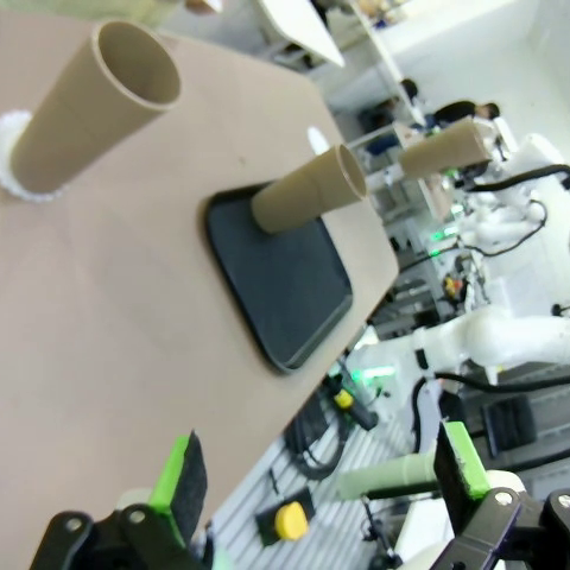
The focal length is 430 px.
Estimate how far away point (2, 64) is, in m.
0.33
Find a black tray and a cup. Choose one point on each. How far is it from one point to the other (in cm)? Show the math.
Black tray: pixel (287, 279), depth ≈ 65.9 cm
Cup: pixel (329, 183), depth ≈ 55.3 cm
Offset in the image plane ≈ 13.4 cm
Depth offset = 65.9 − 55.3 = 10.6 cm
Distance = √(offset in the image plane² + depth offset²) = √(13.4² + 10.6²) = 17.1 cm
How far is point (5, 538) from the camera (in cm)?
22.7
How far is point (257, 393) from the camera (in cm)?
51.5
